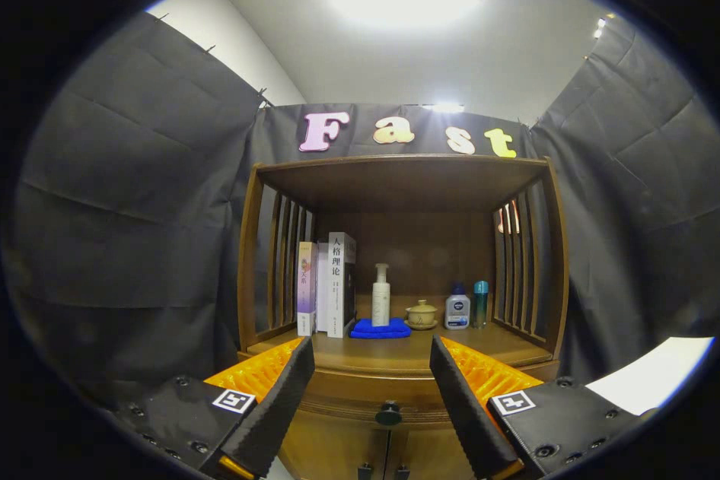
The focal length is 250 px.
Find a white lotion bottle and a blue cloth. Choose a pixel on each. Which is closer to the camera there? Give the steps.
White lotion bottle: pixel (382, 287), depth ≈ 59.4 cm
Blue cloth: pixel (364, 331), depth ≈ 51.6 cm
Compare the depths: 51.6 < 59.4
Closer: blue cloth
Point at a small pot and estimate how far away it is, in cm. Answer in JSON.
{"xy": [422, 321], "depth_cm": 57.5}
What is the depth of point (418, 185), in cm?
50.9
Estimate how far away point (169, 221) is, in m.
0.691
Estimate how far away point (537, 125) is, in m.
1.301
